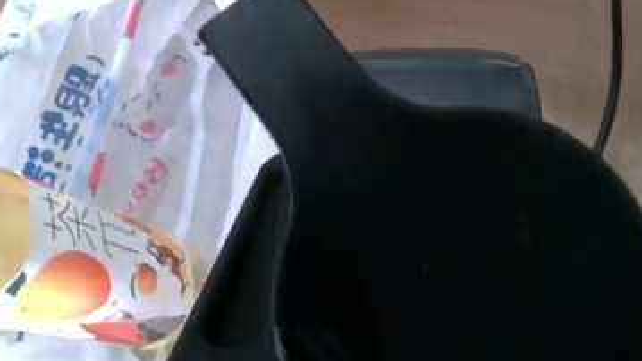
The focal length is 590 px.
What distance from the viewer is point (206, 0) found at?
0.419 metres

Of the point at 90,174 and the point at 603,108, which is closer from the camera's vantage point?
the point at 603,108

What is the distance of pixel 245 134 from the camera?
36.9 cm

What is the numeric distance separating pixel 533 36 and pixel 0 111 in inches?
12.67

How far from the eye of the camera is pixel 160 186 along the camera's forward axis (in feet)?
1.299

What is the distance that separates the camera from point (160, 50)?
16.82 inches

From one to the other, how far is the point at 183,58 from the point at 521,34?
234 mm

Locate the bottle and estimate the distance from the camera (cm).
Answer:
(4, 245), 24.9 cm

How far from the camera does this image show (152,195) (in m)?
0.393

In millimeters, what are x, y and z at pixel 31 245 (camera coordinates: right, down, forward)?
(-125, 28, 256)

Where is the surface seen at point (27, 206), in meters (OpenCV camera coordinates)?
(-0.130, 0.012, 0.263)

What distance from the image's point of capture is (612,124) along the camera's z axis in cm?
29.3

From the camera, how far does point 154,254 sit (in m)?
0.325

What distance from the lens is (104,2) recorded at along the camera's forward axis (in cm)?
38.5

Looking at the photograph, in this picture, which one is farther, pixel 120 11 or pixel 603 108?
pixel 120 11

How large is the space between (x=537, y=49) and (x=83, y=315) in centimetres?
27.9

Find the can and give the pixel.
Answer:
[460, 308]

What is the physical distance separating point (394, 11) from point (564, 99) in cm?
13.0
